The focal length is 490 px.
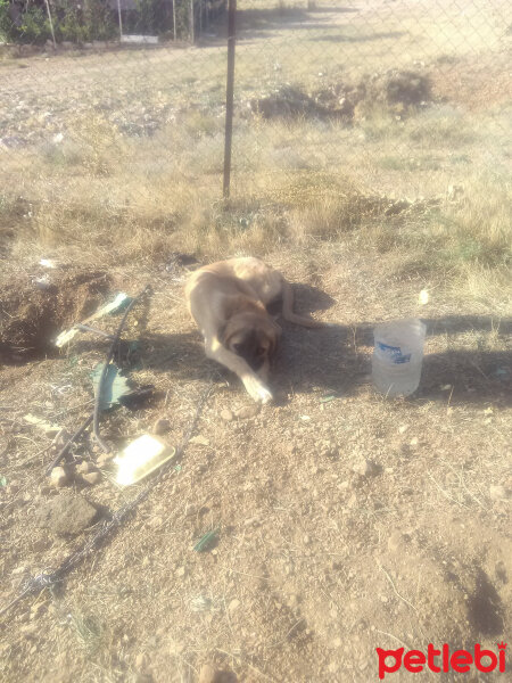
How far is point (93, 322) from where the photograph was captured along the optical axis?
4285 millimetres

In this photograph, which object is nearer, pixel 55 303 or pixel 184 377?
pixel 184 377

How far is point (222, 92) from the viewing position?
1220 centimetres

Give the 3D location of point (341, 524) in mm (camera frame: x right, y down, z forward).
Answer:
(432, 919, 2447)

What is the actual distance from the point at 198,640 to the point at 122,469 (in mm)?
1084

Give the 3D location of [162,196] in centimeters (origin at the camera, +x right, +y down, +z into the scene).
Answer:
(-116, -180, 602)

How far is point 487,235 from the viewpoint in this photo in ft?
15.8

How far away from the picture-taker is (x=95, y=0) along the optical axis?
1786cm

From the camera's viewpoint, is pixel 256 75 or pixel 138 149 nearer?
pixel 138 149

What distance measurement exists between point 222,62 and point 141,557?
16.6m

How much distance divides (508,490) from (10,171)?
27.1ft

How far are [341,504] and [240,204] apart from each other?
429 cm

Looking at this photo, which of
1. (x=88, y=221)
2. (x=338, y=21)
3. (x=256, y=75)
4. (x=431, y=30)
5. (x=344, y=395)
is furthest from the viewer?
(x=338, y=21)

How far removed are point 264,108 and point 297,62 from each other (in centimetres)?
575

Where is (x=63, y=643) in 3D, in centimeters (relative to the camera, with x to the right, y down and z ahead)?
(-80, 125, 202)

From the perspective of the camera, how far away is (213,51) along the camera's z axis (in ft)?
57.1

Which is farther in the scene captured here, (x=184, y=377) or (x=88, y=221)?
(x=88, y=221)

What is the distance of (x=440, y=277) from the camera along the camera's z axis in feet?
15.3

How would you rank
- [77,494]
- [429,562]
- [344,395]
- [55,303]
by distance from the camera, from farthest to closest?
[55,303], [344,395], [77,494], [429,562]

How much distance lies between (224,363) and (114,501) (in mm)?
1348

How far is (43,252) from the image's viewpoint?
5344 millimetres

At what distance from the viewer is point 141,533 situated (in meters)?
2.46

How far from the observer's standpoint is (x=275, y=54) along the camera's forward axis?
1684 cm
